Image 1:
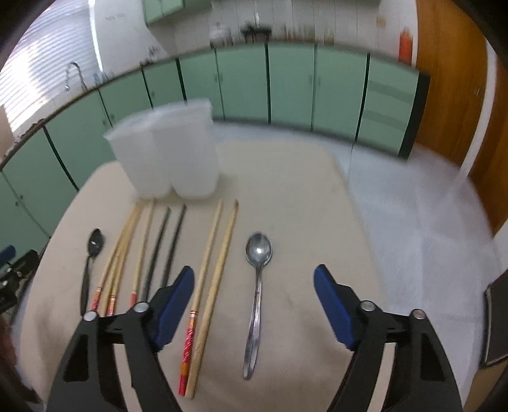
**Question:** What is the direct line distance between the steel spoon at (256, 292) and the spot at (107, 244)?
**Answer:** approximately 22.7 centimeters

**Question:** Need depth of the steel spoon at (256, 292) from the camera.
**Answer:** approximately 18.0 centimeters

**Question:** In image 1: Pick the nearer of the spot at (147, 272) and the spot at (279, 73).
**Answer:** the spot at (147, 272)

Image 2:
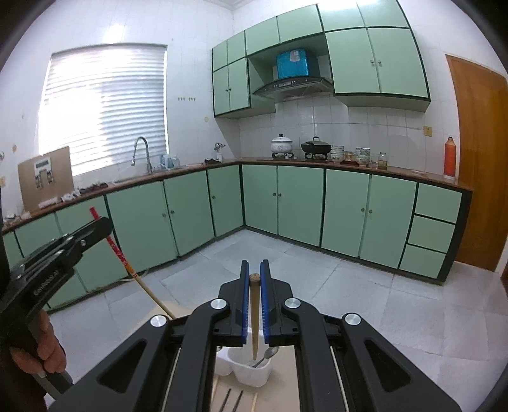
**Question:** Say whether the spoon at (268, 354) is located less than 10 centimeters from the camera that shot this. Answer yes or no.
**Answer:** no

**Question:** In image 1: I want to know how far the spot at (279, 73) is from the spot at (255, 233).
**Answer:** approximately 146.9 centimeters

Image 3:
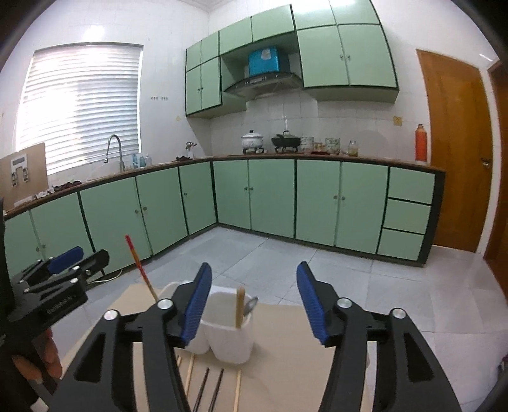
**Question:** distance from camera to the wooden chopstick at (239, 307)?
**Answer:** approximately 17.7 centimeters

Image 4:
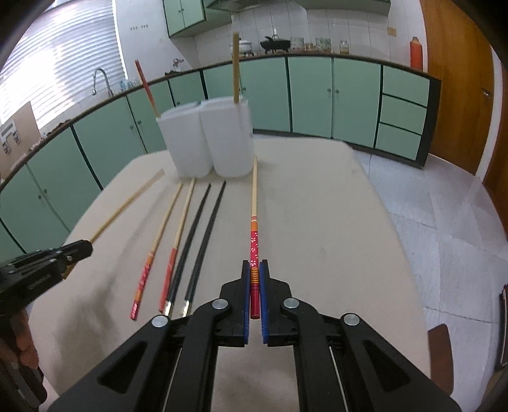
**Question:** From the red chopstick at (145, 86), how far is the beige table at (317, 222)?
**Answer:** approximately 32.8 centimeters

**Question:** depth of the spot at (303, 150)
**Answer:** approximately 36.2 centimeters

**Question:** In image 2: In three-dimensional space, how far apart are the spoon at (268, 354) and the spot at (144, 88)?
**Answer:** approximately 233.8 centimeters

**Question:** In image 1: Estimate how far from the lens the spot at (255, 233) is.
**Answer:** approximately 22.3 centimeters

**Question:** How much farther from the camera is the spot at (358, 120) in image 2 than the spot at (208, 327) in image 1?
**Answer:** 140.2 centimeters

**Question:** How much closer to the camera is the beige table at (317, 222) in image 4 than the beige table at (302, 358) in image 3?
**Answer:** 4.2 centimeters

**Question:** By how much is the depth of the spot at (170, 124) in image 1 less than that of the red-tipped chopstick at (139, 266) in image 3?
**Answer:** 5.5 centimeters

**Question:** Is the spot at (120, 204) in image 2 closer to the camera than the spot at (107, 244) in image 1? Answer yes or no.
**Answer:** no

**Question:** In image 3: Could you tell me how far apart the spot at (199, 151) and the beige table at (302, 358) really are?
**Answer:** approximately 262.5 centimeters

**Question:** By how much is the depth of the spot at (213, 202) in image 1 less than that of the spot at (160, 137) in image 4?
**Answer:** 121.6 centimeters

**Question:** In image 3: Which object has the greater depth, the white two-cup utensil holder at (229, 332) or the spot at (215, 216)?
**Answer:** the spot at (215, 216)

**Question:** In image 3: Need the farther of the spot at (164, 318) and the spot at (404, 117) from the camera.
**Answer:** the spot at (404, 117)

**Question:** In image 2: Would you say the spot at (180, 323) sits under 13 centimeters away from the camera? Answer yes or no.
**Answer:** yes

